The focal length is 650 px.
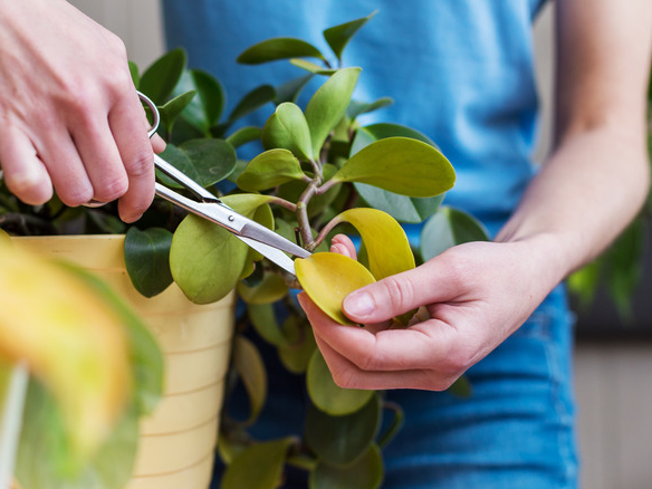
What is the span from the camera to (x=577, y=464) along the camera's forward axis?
641 millimetres

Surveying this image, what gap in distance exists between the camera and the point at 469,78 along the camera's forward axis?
69cm

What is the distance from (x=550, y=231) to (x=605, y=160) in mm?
164

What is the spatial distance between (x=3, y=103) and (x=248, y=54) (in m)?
0.20

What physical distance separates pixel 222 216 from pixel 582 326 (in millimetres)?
1336

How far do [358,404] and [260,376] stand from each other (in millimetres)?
96

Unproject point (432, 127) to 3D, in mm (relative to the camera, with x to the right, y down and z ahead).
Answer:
(110, -120, 671)

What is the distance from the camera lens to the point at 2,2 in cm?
27

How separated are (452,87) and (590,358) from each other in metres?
1.14

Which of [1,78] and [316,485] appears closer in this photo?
[1,78]

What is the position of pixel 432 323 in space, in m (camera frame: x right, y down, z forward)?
(0.06, 0.04, 0.35)

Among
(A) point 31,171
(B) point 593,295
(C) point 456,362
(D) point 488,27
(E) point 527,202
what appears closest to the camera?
(A) point 31,171

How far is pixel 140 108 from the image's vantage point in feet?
0.99

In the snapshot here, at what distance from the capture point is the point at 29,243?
33 cm

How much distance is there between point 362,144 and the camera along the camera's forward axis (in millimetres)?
412

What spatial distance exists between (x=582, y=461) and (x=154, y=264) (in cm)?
159

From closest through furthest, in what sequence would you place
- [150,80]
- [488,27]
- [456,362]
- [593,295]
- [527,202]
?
[456,362] → [150,80] → [527,202] → [488,27] → [593,295]

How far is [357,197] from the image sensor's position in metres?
0.43

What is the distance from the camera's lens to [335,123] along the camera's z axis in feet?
1.27

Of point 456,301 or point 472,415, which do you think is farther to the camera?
point 472,415

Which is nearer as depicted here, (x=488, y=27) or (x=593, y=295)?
(x=488, y=27)

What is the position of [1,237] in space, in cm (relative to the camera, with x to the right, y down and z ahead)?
(-14, 0, 28)

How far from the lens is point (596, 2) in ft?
2.26
